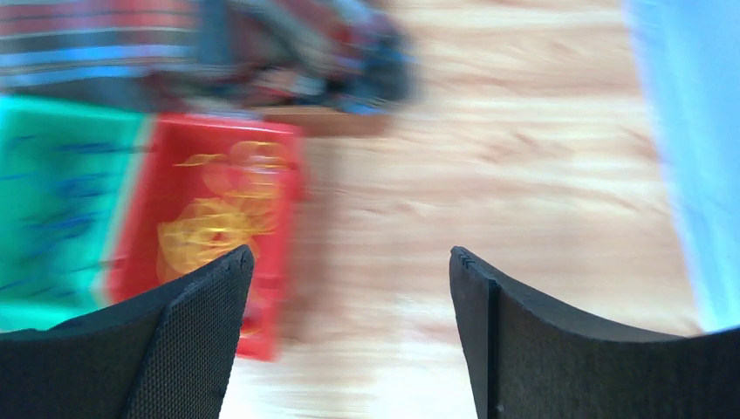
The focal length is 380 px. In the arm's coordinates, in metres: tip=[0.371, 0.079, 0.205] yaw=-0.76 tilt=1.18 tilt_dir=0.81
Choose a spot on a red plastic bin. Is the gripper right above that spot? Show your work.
Red plastic bin: pixel (194, 174)
Going straight down, the gripper lands at: (358, 297)
Error right in the picture ≈ -0.158 m
Error up in the picture ≈ 0.112 m
Picture right, in the arm's axes = (cos(yaw), sin(yaw)) = (cos(-0.76), sin(-0.76)) = (0.725, -0.689)
Picture up, in the arm's axes = (-sin(yaw), cos(yaw)) = (0.689, 0.725)
Move = error right × picture right + error up × picture up = -0.158 × (0.725, -0.689) + 0.112 × (0.689, 0.725) = (-0.037, 0.190) m
Goal = tip + move = (0.371, 0.079) + (-0.037, 0.190) = (0.334, 0.269) m
Length of the move = √((-0.037)² + 0.190²) = 0.194 m
Lined up (within 0.02 m)? 0.194 ≥ 0.02, so no
